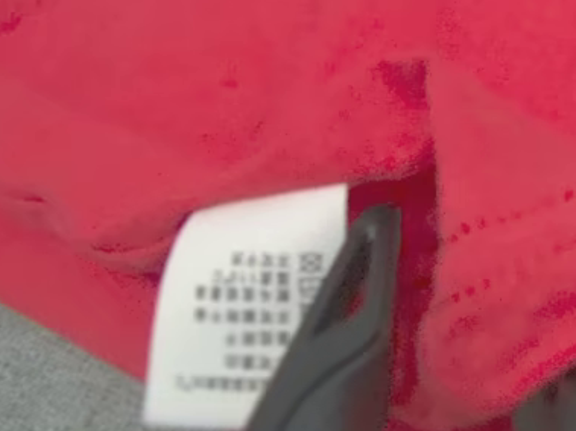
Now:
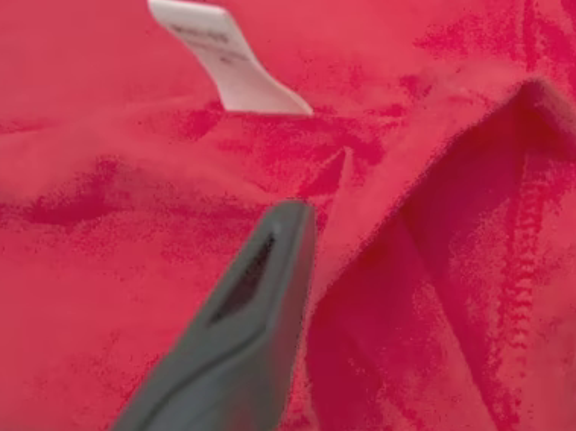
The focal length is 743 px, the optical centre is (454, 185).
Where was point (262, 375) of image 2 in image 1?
on the gripper
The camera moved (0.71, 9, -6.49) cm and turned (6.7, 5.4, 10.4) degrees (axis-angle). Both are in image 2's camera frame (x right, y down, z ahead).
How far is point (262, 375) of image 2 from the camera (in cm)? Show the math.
In image 1: it moves with the camera, so can't triangulate
Depth ≈ 8.3 cm
